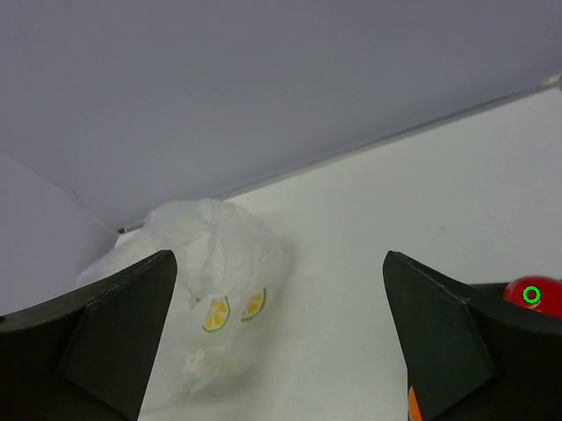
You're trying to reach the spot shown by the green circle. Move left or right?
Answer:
right
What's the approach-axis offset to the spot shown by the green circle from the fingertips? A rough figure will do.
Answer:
about 6 cm
